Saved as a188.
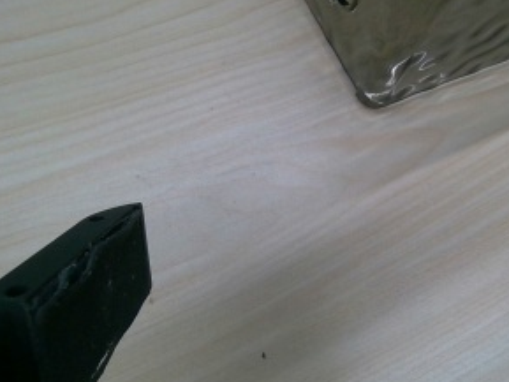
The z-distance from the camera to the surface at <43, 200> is 17.8 centimetres.
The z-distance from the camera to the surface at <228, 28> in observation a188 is 20.8 centimetres.
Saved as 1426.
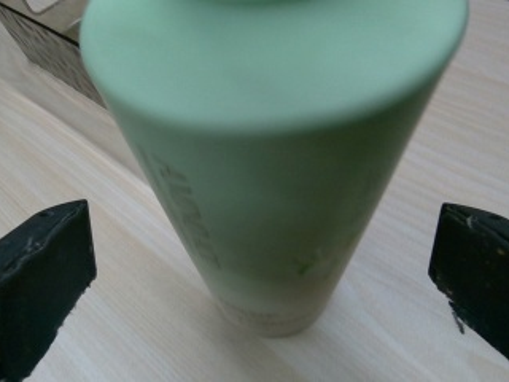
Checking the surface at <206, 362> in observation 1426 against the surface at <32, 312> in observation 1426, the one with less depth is the surface at <32, 312> in observation 1426.
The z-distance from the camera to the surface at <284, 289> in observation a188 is 16.1 centimetres.
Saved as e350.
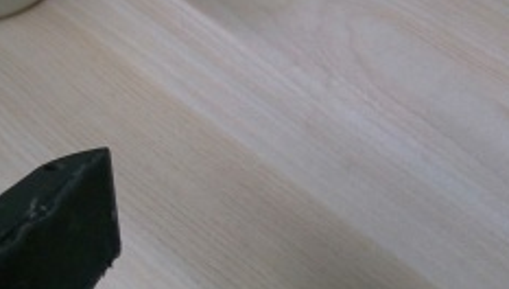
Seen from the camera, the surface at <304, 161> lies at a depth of 17.4 centimetres.
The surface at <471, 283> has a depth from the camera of 15.3 centimetres.
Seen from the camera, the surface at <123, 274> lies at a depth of 16.9 centimetres.
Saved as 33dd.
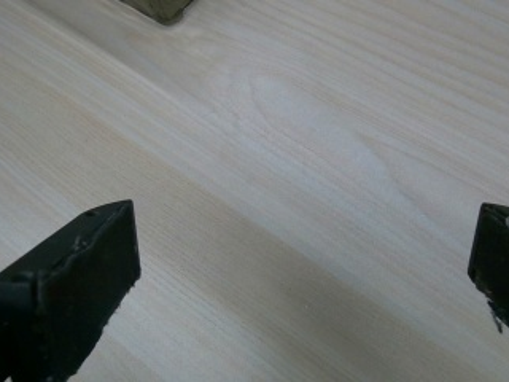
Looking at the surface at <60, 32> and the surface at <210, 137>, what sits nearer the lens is the surface at <210, 137>.
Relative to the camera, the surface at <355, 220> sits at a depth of 16.8 centimetres.
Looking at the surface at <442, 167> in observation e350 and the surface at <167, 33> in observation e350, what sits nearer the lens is the surface at <442, 167> in observation e350.
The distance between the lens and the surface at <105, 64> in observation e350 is 19.8 centimetres.
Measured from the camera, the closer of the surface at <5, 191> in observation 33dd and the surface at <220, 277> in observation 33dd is the surface at <220, 277> in observation 33dd.
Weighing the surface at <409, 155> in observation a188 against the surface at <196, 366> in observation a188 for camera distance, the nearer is the surface at <196, 366> in observation a188.
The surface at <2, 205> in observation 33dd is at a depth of 19.1 centimetres.
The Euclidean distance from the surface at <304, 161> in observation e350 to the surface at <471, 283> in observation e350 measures 7.0 centimetres.
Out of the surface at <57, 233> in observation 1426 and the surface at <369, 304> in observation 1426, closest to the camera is the surface at <57, 233> in observation 1426.
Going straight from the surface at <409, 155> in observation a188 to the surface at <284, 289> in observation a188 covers 8.8 centimetres.
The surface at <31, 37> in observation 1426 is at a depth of 29.9 centimetres.
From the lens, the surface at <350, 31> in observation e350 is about 18.9 centimetres away.
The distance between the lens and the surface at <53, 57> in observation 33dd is 21.9 centimetres.
